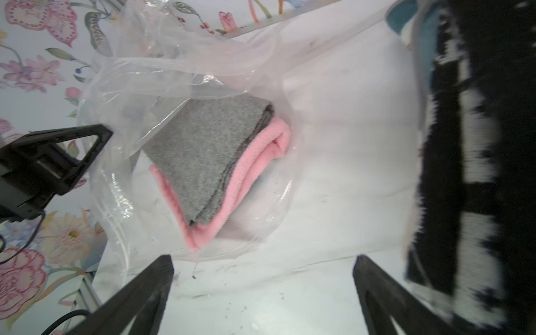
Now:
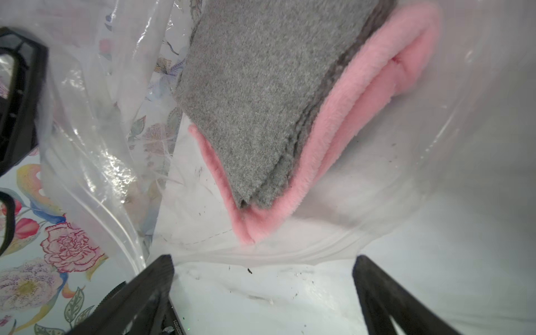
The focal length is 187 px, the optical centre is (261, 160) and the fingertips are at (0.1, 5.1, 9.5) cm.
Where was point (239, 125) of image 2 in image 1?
[190, 171]
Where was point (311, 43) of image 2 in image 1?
[232, 130]
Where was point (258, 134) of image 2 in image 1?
[202, 177]
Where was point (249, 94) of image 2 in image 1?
[197, 152]
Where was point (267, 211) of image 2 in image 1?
[207, 225]
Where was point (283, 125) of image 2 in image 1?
[216, 172]
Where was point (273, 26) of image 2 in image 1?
[214, 112]
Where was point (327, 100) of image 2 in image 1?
[239, 161]
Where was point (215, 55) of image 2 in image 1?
[176, 120]
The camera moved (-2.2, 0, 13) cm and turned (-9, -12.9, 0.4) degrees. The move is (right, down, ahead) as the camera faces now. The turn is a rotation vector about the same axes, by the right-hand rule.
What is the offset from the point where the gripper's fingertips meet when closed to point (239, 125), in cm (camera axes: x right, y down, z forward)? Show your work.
Same point in image 1: (190, 171)
Lens distortion: small, but non-square pixels can throw off triangulation
Depth by eye ~ 20.4 cm
Right of the camera ~ -2.5 cm
Down from the camera ~ -3.5 cm
Offset = (right, down, depth) - fingertips = (-2.5, -3.5, 20.4) - (0.1, 5.1, 9.5) = (-2.6, -8.6, 10.9) cm
If I closed now, would that point be between the fingertips? no
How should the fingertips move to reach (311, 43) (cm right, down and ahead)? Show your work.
Same point in image 1: (232, 130)
Lens distortion: small, but non-square pixels can throw off triangulation
Depth by eye ~ 15.7 cm
Right of the camera ~ 4.2 cm
Down from the camera ~ -9.1 cm
Offset = (right, down, depth) - fingertips = (4.2, -9.1, 15.7) - (0.1, 5.1, 9.5) = (4.1, -14.2, 6.2) cm
If I closed now, would that point be between the fingertips? no
